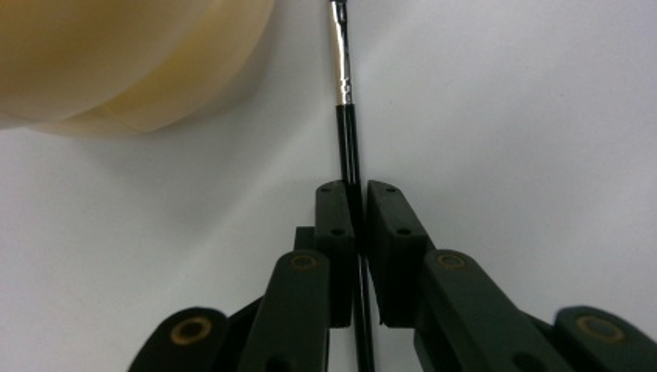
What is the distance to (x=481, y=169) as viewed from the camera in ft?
0.356

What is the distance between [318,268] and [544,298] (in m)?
0.092

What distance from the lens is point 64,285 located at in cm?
11.6

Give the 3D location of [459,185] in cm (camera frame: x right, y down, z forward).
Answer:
(4.2, 0.0, 10.9)

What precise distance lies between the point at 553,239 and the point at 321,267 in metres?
0.089

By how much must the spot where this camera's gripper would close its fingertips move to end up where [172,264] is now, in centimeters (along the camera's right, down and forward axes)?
(-6.3, 1.9, 0.1)

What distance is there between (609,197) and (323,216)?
0.320 feet

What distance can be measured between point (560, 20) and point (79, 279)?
178 millimetres

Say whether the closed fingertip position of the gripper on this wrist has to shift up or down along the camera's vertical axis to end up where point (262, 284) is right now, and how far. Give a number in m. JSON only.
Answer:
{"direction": "down", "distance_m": 0.026}

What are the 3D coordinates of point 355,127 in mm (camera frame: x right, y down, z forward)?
(9, -19, 108)

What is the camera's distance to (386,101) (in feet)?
0.350

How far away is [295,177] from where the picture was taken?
110 millimetres

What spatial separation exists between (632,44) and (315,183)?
107 mm

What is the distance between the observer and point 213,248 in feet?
0.371

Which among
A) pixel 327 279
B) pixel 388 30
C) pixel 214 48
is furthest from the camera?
pixel 388 30

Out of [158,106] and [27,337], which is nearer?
[158,106]

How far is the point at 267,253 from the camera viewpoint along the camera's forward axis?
0.113 metres

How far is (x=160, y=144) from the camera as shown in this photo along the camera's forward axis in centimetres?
11.0

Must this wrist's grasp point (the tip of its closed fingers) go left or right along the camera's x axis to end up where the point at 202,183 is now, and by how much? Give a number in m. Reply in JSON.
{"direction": "left", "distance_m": 0.051}

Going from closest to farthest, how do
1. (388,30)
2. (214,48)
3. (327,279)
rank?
1. (327,279)
2. (214,48)
3. (388,30)

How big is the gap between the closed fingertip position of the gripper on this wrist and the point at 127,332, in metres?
0.092

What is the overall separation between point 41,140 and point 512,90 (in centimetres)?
15.4

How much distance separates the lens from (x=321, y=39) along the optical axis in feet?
0.344

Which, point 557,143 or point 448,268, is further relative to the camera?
point 557,143

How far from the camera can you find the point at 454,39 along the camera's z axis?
0.341 ft

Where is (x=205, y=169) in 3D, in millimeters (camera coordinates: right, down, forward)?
(-40, -5, 110)
